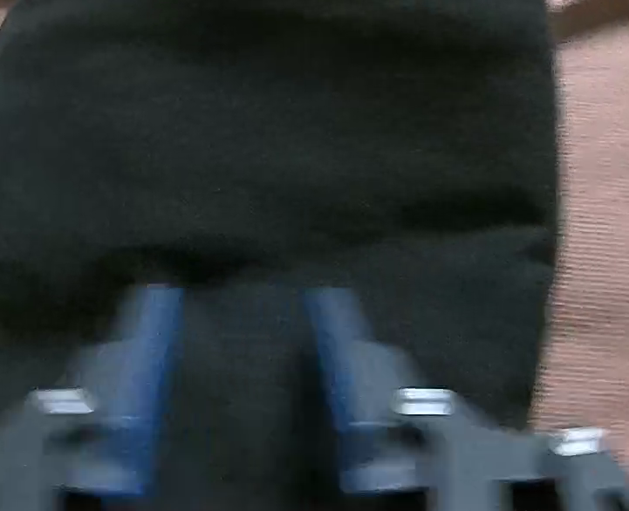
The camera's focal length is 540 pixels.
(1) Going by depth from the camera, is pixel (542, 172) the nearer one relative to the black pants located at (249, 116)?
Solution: Yep.
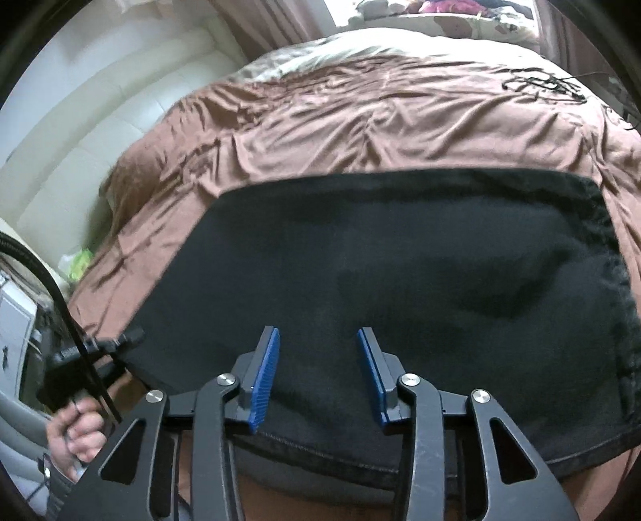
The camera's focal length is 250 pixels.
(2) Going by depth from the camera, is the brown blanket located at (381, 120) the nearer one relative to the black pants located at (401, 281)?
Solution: Nope.
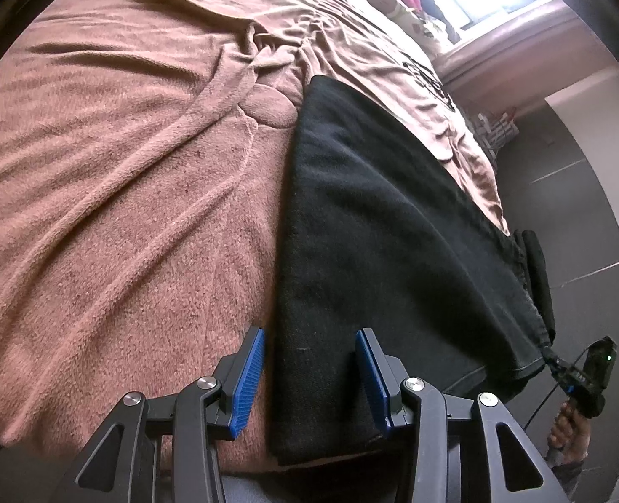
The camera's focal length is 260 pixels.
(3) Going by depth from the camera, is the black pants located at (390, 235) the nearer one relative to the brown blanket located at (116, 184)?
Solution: Nope.
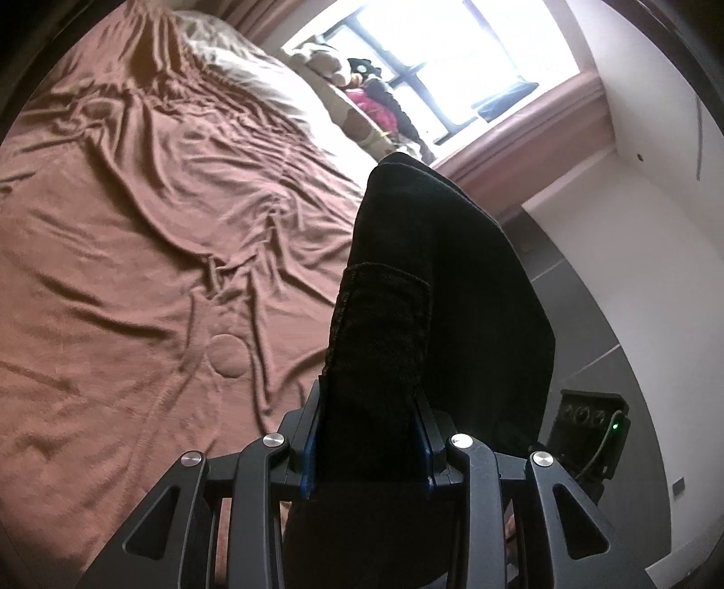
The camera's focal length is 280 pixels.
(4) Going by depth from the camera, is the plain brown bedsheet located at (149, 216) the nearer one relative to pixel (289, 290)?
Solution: Yep.
